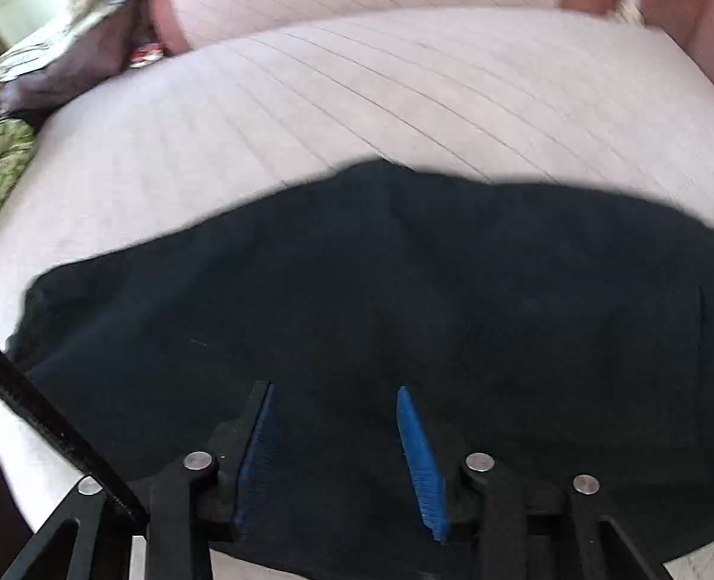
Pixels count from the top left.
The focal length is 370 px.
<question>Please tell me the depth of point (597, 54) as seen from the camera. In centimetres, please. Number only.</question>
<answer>34.0</answer>
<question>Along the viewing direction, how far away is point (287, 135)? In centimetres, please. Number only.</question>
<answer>33.9</answer>
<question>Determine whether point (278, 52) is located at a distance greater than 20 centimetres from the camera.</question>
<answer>Yes.</answer>
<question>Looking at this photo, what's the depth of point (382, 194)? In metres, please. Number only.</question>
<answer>0.249</answer>
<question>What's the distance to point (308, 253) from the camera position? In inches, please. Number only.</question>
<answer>9.2</answer>
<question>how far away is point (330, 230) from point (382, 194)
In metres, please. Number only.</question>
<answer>0.045</answer>
